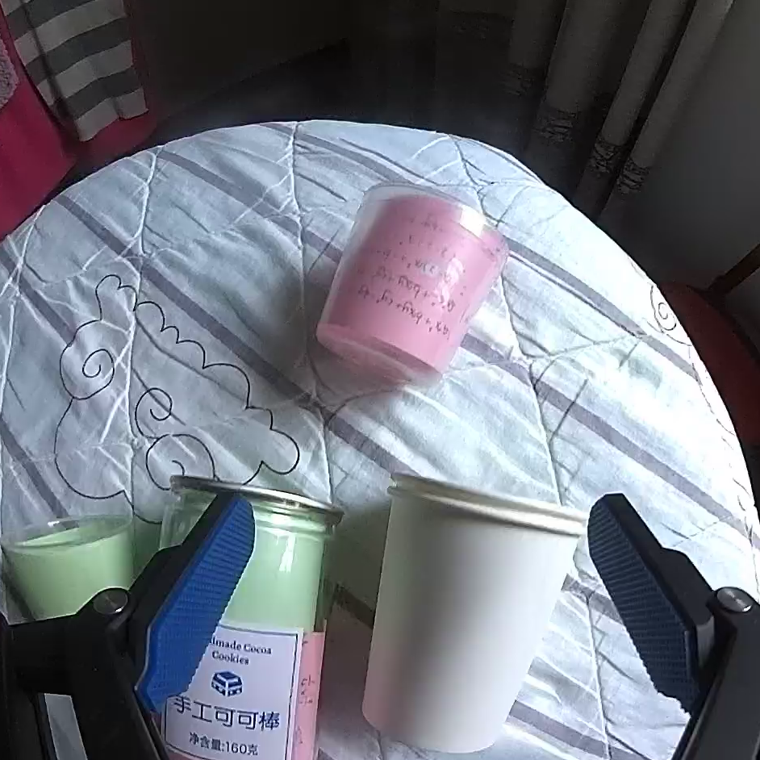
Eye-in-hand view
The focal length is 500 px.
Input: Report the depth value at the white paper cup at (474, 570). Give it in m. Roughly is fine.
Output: 0.14 m
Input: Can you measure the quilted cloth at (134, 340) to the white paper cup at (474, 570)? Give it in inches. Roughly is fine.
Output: 8 in
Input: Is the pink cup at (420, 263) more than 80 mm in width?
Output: no
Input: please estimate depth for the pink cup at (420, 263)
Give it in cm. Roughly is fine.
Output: 19 cm
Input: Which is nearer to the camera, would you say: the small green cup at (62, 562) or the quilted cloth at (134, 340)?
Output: the small green cup
